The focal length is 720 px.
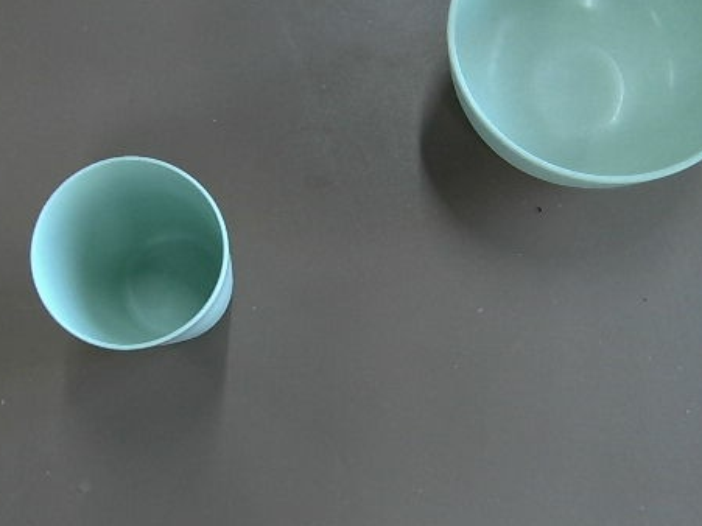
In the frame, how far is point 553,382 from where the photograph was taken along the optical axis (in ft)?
1.139

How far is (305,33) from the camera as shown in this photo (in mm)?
380

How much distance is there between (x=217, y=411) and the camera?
34.2 cm

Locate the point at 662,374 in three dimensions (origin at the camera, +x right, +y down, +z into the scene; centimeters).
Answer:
(14.6, 5.3, 34.8)

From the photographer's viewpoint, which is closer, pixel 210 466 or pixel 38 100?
pixel 210 466

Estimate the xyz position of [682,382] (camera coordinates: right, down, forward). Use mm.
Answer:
(156, 56, 348)

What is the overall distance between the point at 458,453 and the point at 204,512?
0.404 feet

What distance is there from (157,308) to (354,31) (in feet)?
0.575

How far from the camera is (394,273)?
0.357m

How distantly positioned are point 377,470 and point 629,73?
227 mm

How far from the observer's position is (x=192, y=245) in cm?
35.3

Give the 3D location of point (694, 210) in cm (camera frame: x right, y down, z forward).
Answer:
(16.7, -2.5, 36.4)

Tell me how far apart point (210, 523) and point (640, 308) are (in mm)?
229

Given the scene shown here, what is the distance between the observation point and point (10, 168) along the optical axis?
36.5 cm

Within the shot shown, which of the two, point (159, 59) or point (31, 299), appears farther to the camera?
point (159, 59)

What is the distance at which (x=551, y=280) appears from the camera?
35.7 centimetres

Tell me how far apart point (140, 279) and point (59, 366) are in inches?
2.31

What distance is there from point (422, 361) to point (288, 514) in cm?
9.6

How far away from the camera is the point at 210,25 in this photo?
14.98 inches

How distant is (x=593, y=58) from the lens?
14.50 inches

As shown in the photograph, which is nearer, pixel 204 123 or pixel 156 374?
pixel 156 374
